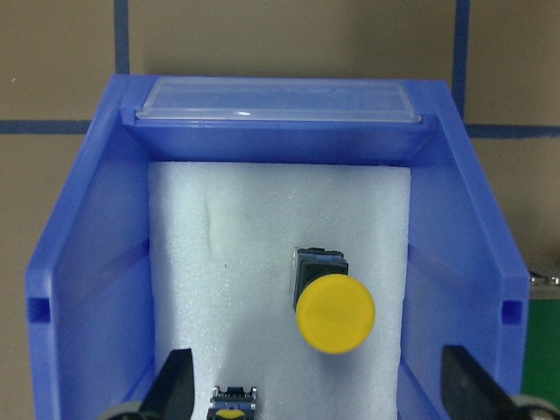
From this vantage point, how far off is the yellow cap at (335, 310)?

19.5cm, roughly.

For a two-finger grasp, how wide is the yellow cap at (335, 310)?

Roughly 3.9cm.

